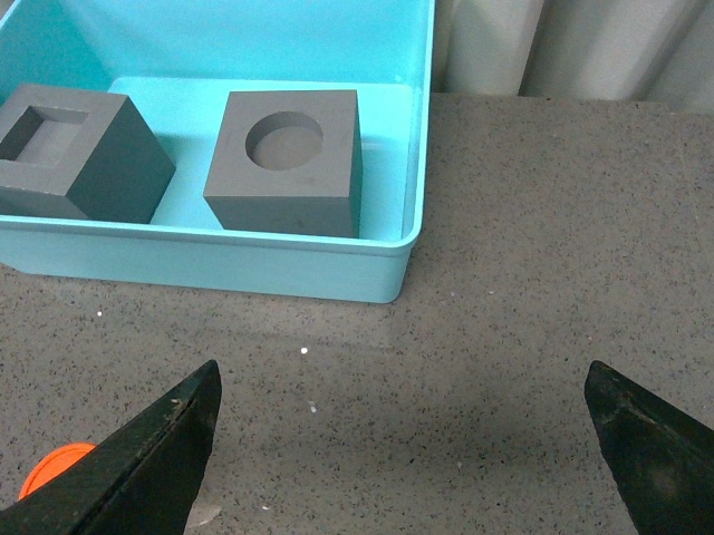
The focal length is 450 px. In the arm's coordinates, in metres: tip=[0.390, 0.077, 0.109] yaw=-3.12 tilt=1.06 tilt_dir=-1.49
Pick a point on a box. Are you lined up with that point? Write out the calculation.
Box: at (174, 56)
Going straight down, the gripper lands at: (397, 474)
Offset right in the picture: about -0.196 m
Offset up in the picture: about 0.348 m
Picture right, in the arm's axes = (cos(yaw), sin(yaw)) = (cos(-3.12), sin(-3.12)) = (-1.000, -0.022)
Picture up, in the arm's axes = (-sin(yaw), cos(yaw)) = (0.022, -1.000)
Move = offset right * picture right + offset up * picture up = -0.196 * (-1.000, -0.022) + 0.348 * (0.022, -1.000) = (0.204, -0.344) m
Goal = tip + move = (0.390, 0.077) + (0.204, -0.344) = (0.594, -0.267) m
Length of the move = sqrt(0.204^2 + (-0.344)^2) = 0.400 m
Lined up (within 0.02 m)? 0.400 >= 0.02, so no
